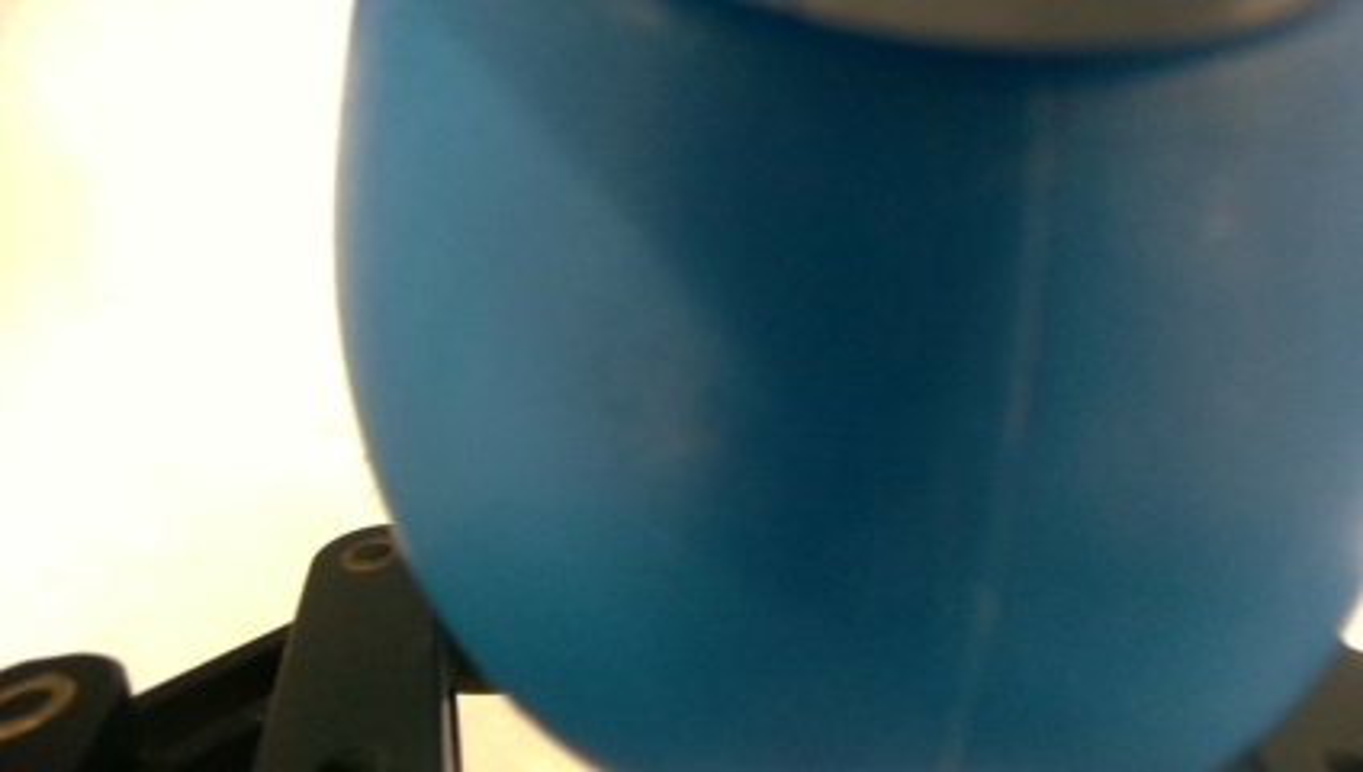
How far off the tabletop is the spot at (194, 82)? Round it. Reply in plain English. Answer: Measured up from the tabletop, the spot at (194, 82) is at 0 centimeters.
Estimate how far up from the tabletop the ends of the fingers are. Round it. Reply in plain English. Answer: To bring its tips level with the tabletop, the hand must descend 8 centimeters.
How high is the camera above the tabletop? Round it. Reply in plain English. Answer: The camera is 19 centimeters above the tabletop.
